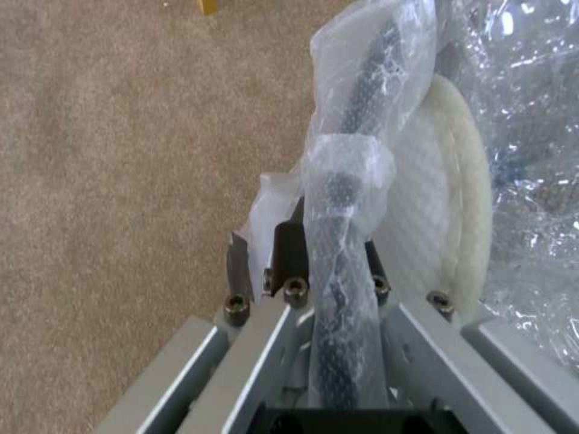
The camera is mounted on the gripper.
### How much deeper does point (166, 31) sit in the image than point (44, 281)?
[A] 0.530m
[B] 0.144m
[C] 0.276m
[B] 0.144m

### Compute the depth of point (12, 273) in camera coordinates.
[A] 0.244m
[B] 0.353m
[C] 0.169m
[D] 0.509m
[B] 0.353m

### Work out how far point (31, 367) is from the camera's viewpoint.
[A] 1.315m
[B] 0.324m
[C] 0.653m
[B] 0.324m

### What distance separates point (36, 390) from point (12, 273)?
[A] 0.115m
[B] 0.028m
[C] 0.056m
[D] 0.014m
[A] 0.115m

